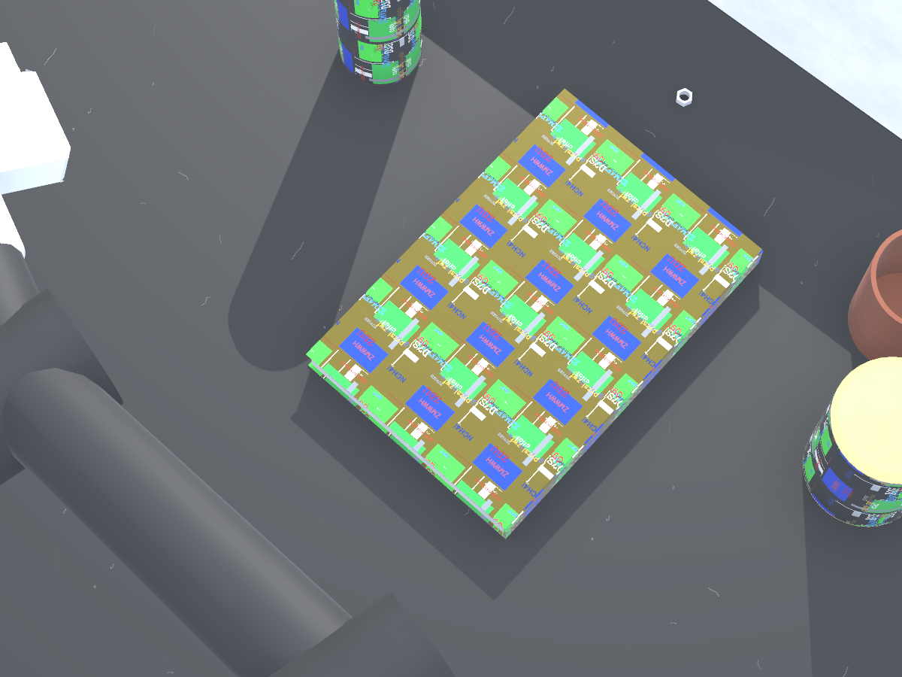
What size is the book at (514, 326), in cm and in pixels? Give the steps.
True span ≈ 23.9 cm
Edge pixels: (403, 448), (661, 167)
Span in pixels = √((661 - 403)² + (448 - 167)²) = 381 px
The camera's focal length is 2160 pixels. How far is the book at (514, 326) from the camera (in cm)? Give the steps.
Depth = focal length · true span / span in pixels = 2160 · 23.9 / 381 = 135.5 cm
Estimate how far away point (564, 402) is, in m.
1.30
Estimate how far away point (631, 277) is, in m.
1.32
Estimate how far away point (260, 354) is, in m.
1.33
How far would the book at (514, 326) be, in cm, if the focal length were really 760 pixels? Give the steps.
Depth = focal length · true span / span in pixels = 760 · 23.9 / 381 = 47.7 cm
